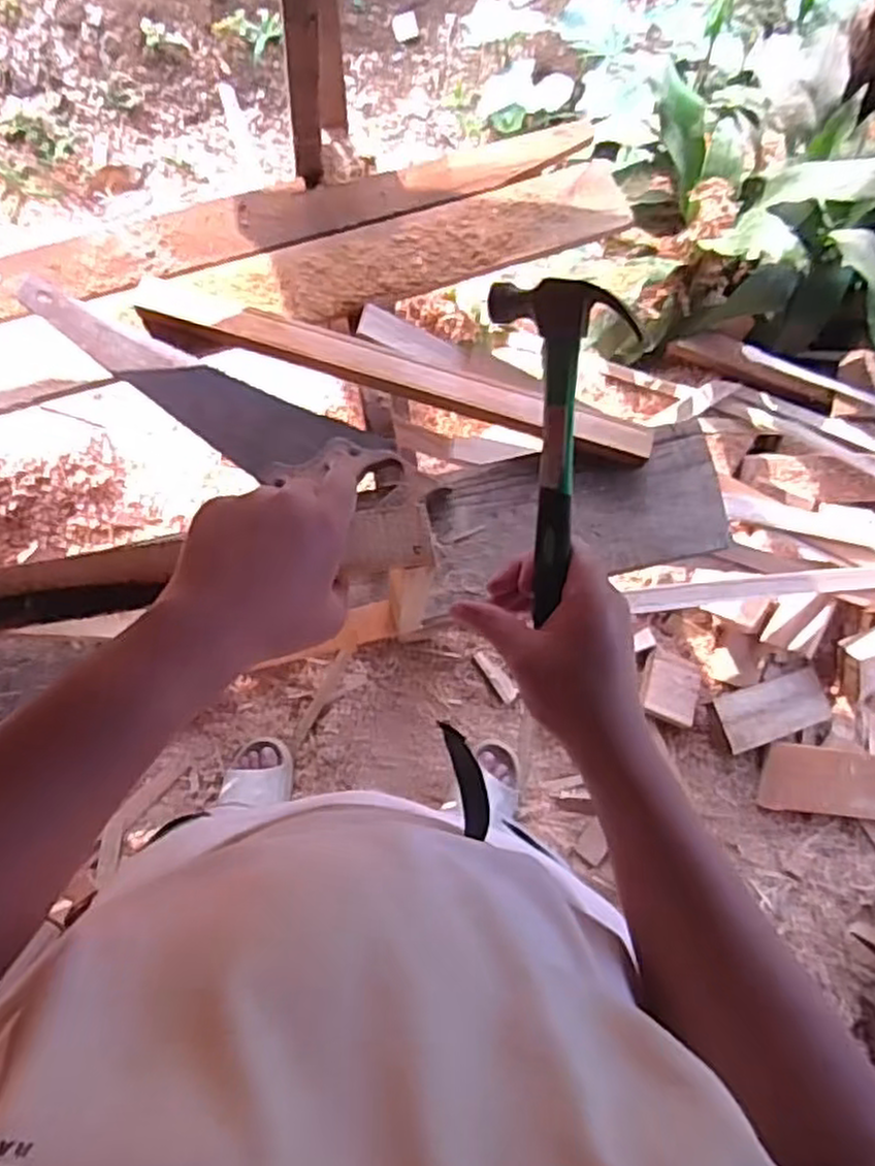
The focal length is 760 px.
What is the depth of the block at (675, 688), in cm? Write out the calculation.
Opposite edges: (672, 652), (672, 725)
Physical size parallel to the image plane ≈ 13.5 cm
Size in pixels = 725 − 652 = 73 px
Distance from the camera = focal length × physical size / size in pixels = 760 × 13.5 / 73 = 140.5 cm
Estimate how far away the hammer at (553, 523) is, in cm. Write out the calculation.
Opposite edges: (496, 282), (545, 623)
Physical size parallel to the image plane ≈ 20.7 cm
Size in pixels = √((545 − 496)² + (623 − 282)²) = 345 px
Distance from the camera = focal length × physical size / size in pixels = 760 × 20.7 / 345 = 45.6 cm
